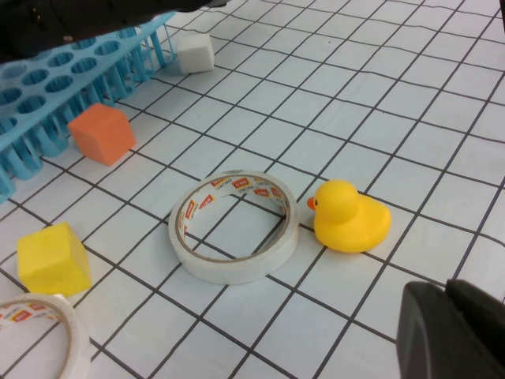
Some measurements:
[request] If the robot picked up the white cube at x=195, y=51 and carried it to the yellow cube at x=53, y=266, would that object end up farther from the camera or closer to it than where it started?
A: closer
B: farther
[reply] A
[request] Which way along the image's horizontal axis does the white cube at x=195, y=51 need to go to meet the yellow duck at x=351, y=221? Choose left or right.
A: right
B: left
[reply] A
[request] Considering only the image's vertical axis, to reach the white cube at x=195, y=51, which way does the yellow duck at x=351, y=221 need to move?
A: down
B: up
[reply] B
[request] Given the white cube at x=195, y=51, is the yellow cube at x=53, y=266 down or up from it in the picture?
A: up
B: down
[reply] B
